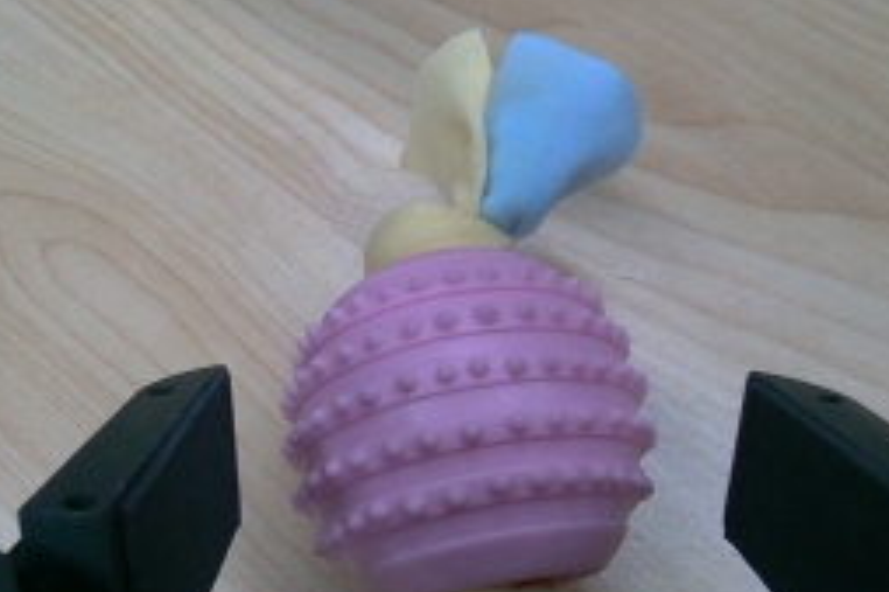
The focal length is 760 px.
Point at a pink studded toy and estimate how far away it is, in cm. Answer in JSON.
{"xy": [470, 436], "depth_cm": 9.6}
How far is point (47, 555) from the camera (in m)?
0.07
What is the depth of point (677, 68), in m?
0.18
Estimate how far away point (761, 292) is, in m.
0.16
